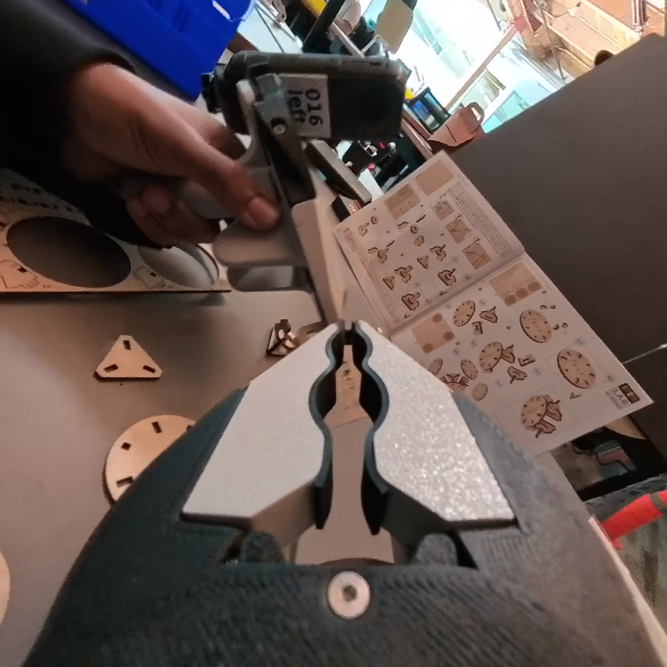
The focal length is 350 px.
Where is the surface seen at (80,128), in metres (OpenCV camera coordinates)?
(-0.121, -0.098, 0.181)

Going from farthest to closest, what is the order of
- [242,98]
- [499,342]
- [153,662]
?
[499,342] > [242,98] > [153,662]

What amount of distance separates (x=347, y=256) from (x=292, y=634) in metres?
0.439

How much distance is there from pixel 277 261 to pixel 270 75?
0.309 feet

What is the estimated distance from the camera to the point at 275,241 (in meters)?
0.183

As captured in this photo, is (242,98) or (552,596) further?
(242,98)

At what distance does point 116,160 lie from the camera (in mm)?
189

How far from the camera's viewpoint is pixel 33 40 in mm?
170

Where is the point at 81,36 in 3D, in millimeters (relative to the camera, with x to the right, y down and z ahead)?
(-118, -138, 180)

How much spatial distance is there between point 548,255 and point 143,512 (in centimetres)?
42.3

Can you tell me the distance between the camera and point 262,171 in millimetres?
192

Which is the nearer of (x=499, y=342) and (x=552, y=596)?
(x=552, y=596)

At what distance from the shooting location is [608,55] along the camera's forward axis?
2508mm

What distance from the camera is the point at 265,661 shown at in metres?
0.042

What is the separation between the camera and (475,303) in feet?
1.201

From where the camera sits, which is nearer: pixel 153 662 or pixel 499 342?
pixel 153 662

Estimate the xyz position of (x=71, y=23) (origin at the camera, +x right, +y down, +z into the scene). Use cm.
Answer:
(-24.9, -29.4, 36.7)

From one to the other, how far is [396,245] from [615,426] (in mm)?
295

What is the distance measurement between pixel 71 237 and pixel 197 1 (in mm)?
318

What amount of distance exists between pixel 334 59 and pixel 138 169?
0.134m

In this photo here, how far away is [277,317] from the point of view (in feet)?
0.964

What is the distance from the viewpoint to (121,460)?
0.156 m

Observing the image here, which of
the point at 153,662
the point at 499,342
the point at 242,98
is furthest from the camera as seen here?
the point at 499,342
